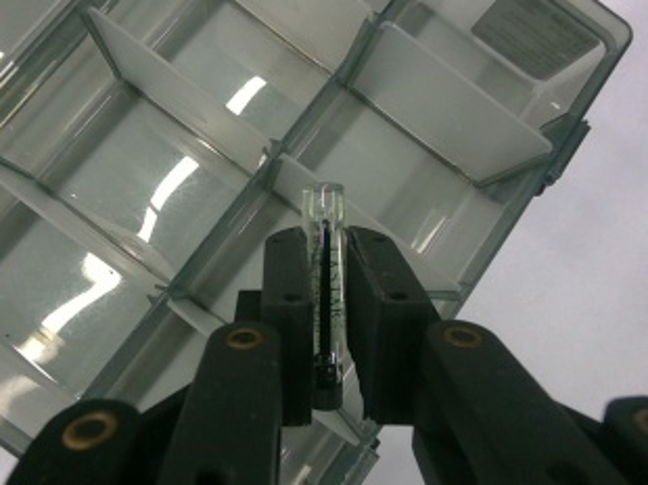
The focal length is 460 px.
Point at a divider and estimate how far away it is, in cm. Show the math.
Pixel: (406, 82)
Edges: (371, 55), (518, 166)
Span in the image = √((518 - 371)² + (166 - 55)²) = 184 px
Real span ≈ 5.7 cm
Depth = focal length × real span / span in the image = 460 × 5.7 / 184 = 14.2 cm
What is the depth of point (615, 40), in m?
0.133
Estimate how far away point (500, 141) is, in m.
0.137
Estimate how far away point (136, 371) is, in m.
0.148
